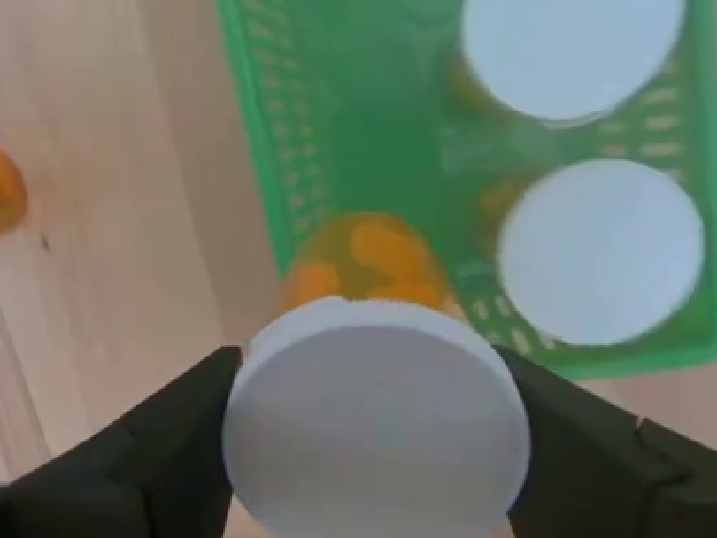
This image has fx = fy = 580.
Operator: Report the depth value at point x=565, y=89. Use centimeters.
Robot: 14 centimeters
Operator: Quick one: how much further out is point x=57, y=176 than point x=172, y=452? Use centimeters.
Robot: 15 centimeters
Operator: What's the depth of point x=420, y=163 in this frame? Use centimeters.
Robot: 21 centimeters
Operator: I'm wondering how far point x=241, y=377 is from point x=57, y=176. Use centimeters.
Robot: 18 centimeters
